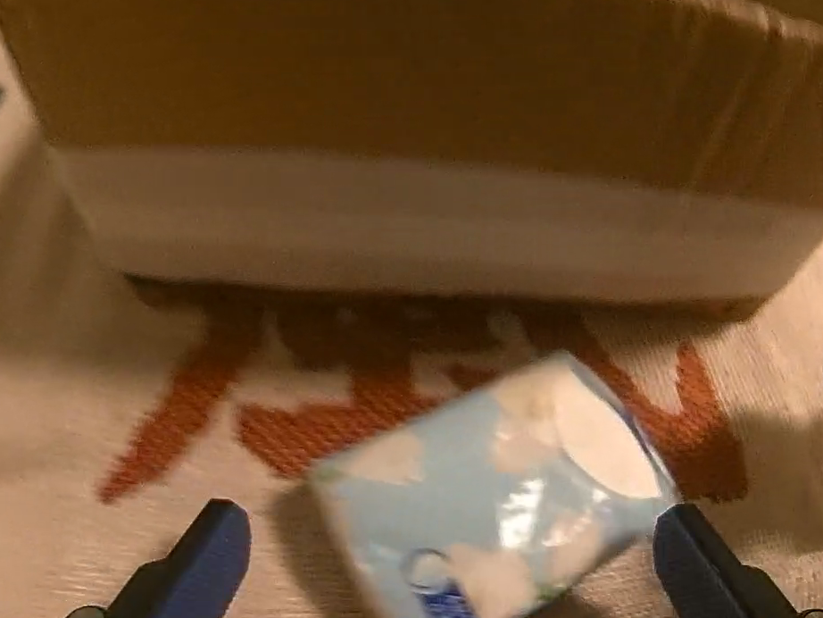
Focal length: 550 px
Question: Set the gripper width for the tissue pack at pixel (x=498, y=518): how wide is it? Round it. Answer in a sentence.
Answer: That'd be about 0.05 m.

